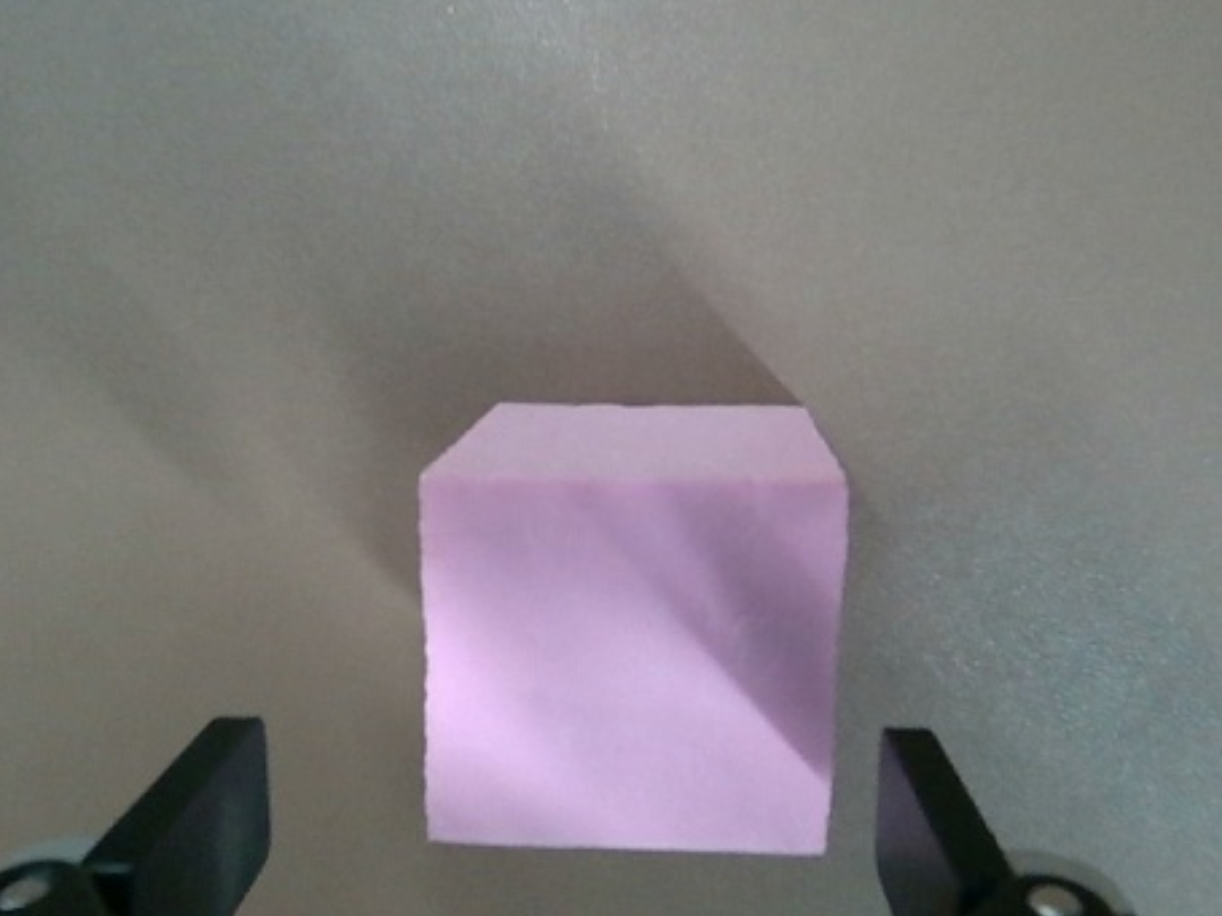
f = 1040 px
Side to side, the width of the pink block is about 2.4 inches.
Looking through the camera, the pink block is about 6.0 inches away.
